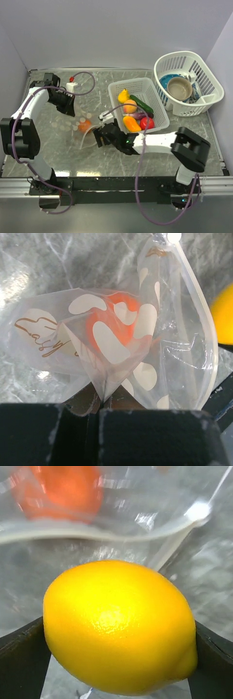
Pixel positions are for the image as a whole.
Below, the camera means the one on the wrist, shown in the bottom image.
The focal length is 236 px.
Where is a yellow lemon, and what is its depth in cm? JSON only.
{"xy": [120, 624], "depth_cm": 9.9}
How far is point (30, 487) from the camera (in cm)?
24.3
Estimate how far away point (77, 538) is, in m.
0.231
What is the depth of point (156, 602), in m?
0.105
